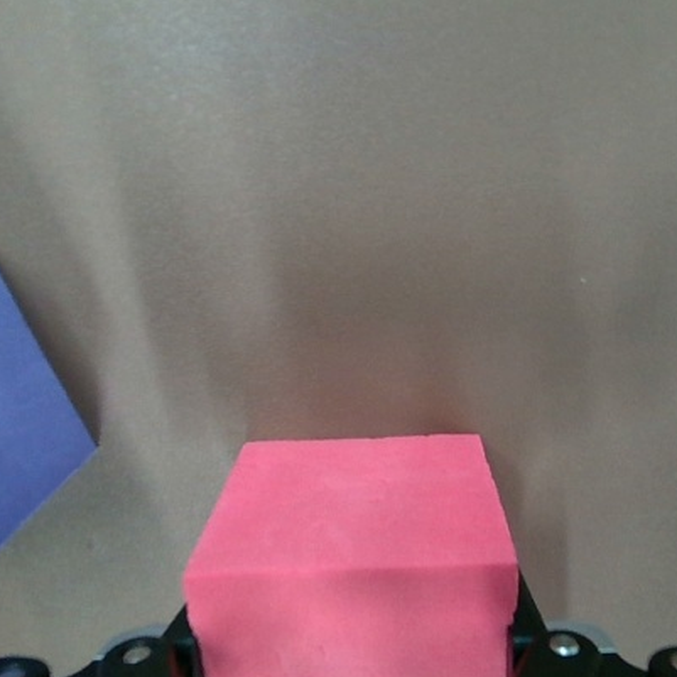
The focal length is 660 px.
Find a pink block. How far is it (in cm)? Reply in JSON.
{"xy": [350, 578], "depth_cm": 11.4}
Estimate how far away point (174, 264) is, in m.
0.158
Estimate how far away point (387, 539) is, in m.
0.123
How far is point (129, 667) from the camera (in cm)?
10.8
